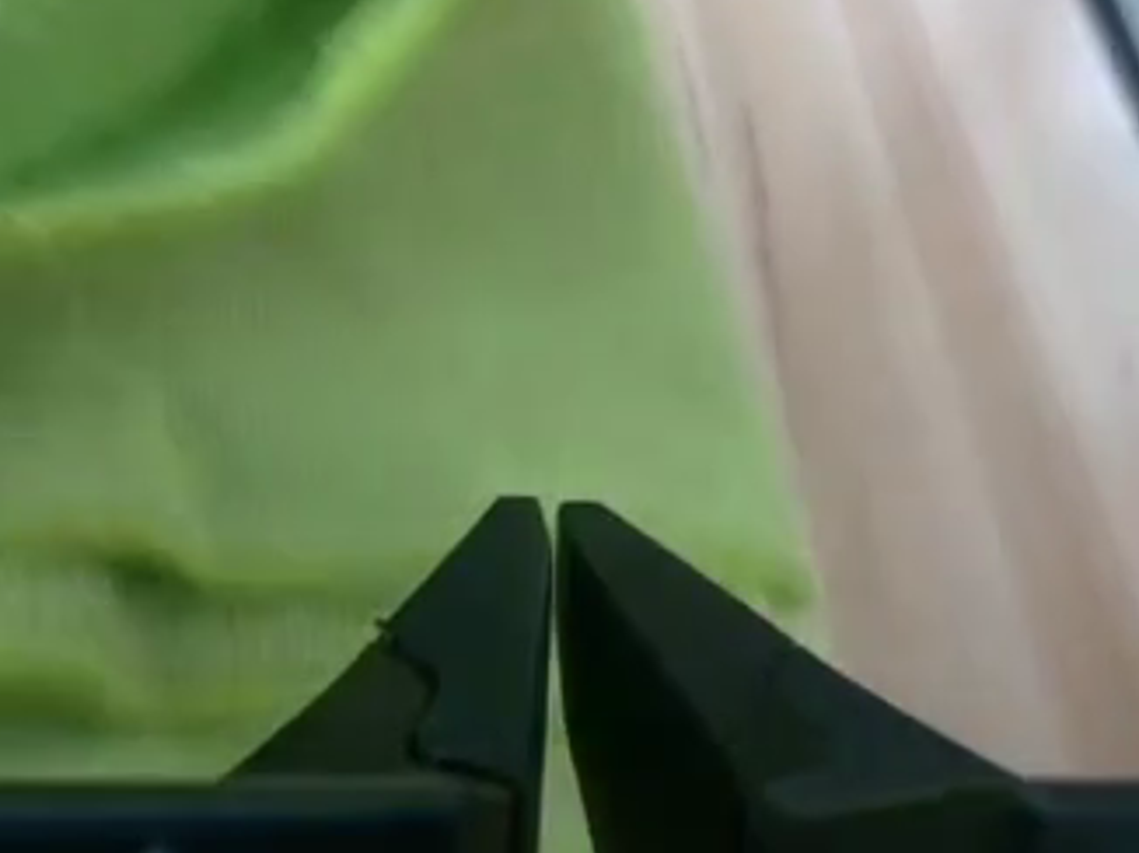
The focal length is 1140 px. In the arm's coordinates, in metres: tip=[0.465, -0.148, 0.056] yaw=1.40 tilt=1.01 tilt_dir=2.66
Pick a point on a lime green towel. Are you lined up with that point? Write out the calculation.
Lime green towel: pixel (71, 239)
Spot straight below the gripper: (418, 648)
Offset right in the image ~ -0.049 m
Offset up in the image ~ 0.036 m
Image right, in the arm's axes = (cos(yaw), sin(yaw)) = (cos(1.40), sin(1.40)) = (0.170, 0.985)
Image up, in the arm's axes = (-sin(yaw), cos(yaw)) = (-0.985, 0.170)
Move = offset right * image right + offset up * image up = -0.049 * (0.170, 0.985) + 0.036 * (-0.985, 0.170) = (-0.044, -0.042) m
Target = tip + move = (0.465, -0.148) + (-0.044, -0.042) = (0.421, -0.190) m
Distance to move = sqrt((-0.044)**2 + (-0.042)**2) = 0.061 m
Lined up (within 0.02 m)? 0.061 >= 0.02, so no
